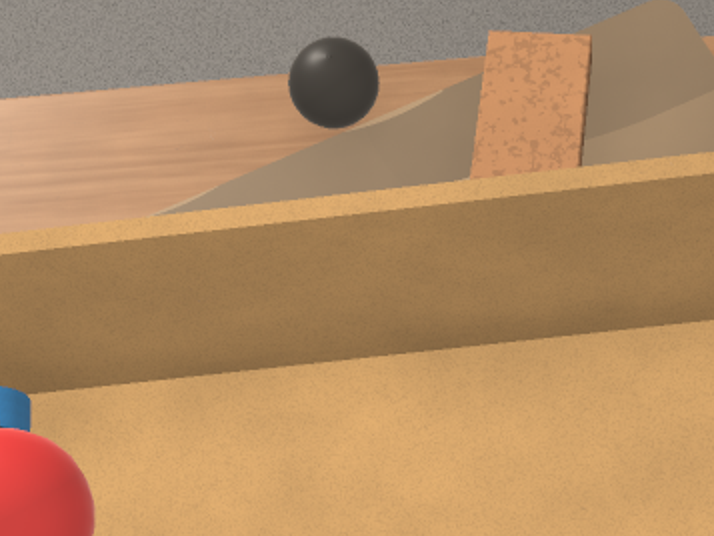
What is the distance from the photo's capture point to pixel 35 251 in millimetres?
651

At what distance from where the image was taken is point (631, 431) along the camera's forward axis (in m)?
0.717

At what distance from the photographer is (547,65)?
2.567 feet

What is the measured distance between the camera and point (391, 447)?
0.725 m

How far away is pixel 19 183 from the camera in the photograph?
0.810 metres

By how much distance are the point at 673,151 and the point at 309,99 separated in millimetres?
159

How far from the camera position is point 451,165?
31.00 inches

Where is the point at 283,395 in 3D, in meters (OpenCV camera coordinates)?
(-0.031, 0.053, 0.742)

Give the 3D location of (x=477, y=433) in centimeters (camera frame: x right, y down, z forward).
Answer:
(4.9, 6.7, 72.4)

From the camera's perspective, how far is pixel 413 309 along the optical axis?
27.96 inches

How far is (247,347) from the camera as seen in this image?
2.394 ft
